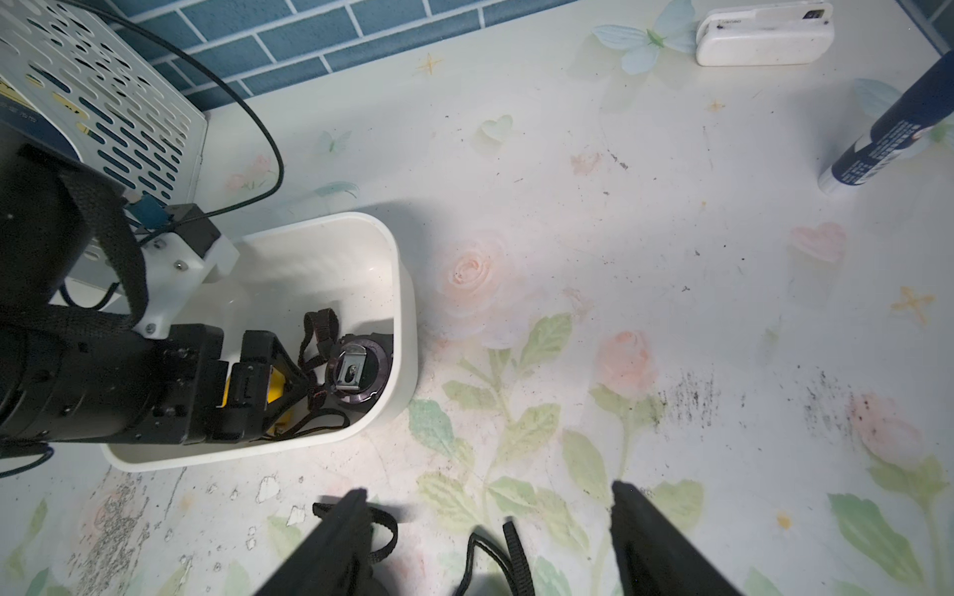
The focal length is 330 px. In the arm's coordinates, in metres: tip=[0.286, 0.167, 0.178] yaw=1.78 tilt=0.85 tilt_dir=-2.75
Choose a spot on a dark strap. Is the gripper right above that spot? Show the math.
Dark strap: pixel (382, 518)
Going straight down, the gripper lands at: (530, 467)
Error right in the picture: about -0.112 m
Error up in the picture: about -0.035 m
Picture right, in the arm's axes = (cos(yaw), sin(yaw)) = (cos(1.78), sin(1.78)) = (-0.208, 0.978)
Picture up, in the arm's axes = (-sin(yaw), cos(yaw)) = (-0.978, -0.208)
Move = error right * picture right + error up * picture up = -0.112 * (-0.208, 0.978) + (-0.035) * (-0.978, -0.208) = (0.058, -0.102) m
Goal = tip + move = (0.286, 0.167) + (0.058, -0.102) = (0.344, 0.065) m
Distance to move = sqrt(0.058^2 + (-0.102)^2) = 0.117 m
Lined up (within 0.02 m)? 0.117 >= 0.02, so no
